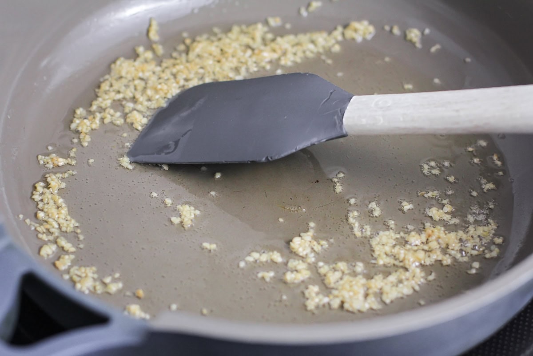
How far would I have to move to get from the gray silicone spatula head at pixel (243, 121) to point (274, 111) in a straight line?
About 14 millimetres
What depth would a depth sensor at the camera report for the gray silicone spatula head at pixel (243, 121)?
About 349 millimetres
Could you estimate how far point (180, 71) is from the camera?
About 397 millimetres
